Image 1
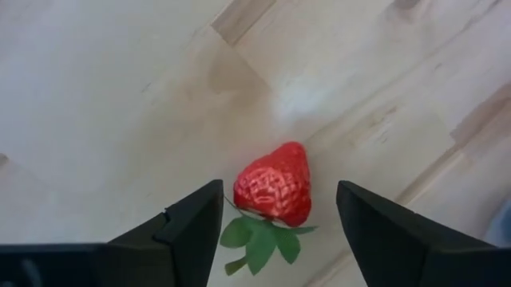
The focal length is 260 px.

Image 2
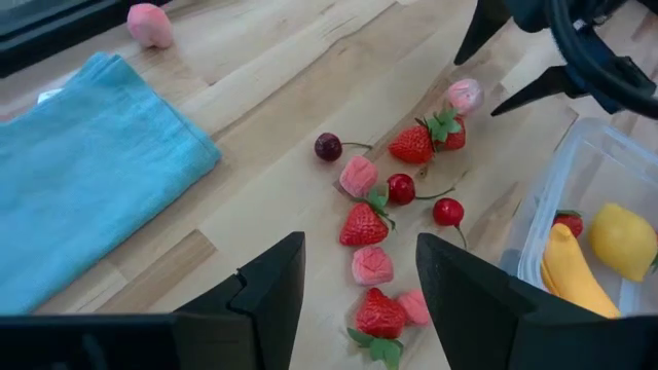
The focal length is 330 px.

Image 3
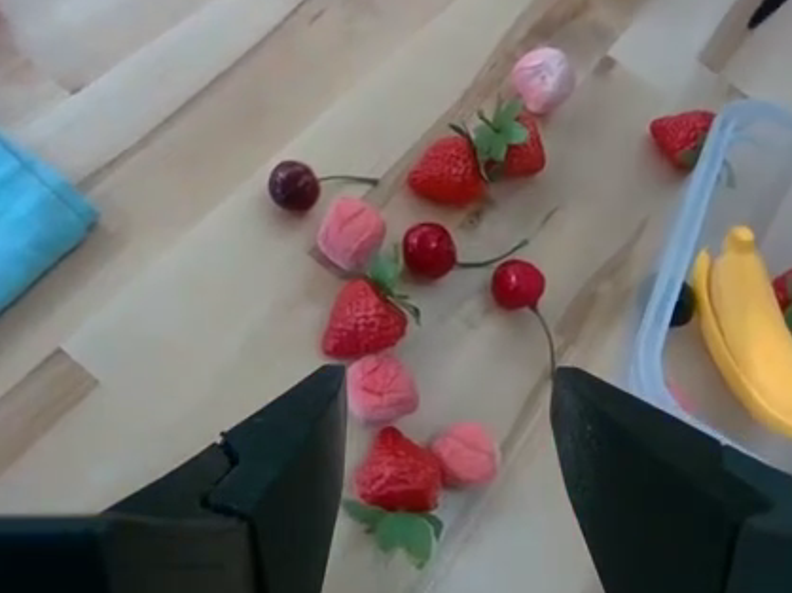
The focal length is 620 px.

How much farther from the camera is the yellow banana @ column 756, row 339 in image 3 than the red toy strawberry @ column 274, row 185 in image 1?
167 millimetres
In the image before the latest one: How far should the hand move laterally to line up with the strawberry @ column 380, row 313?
Right 21 millimetres
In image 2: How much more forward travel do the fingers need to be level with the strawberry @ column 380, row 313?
78 millimetres
